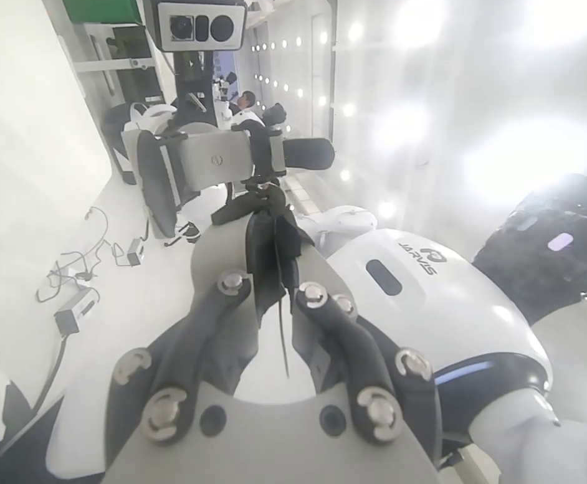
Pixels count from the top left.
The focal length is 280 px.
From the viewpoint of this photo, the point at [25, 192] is 0.393 m away.
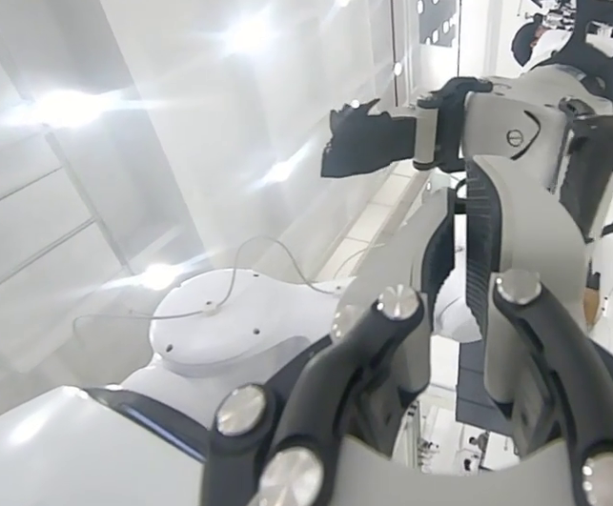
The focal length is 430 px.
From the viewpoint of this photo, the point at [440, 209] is 0.110 m away.
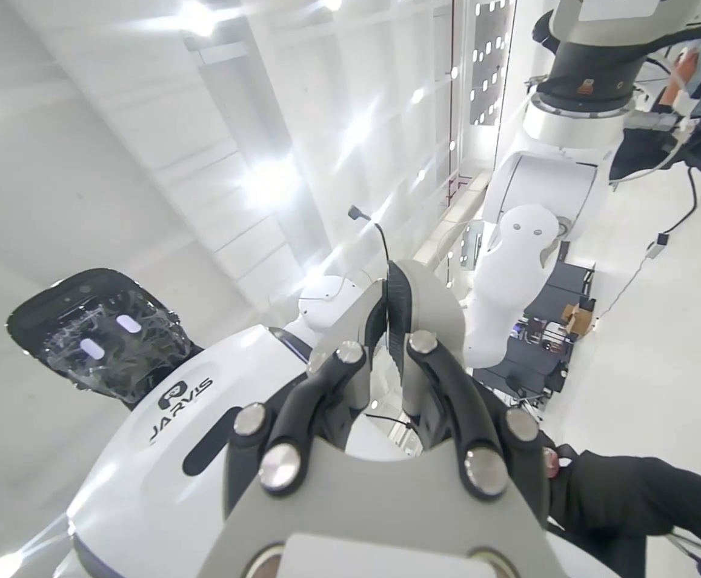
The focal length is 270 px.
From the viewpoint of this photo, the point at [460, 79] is 5.531 m away.
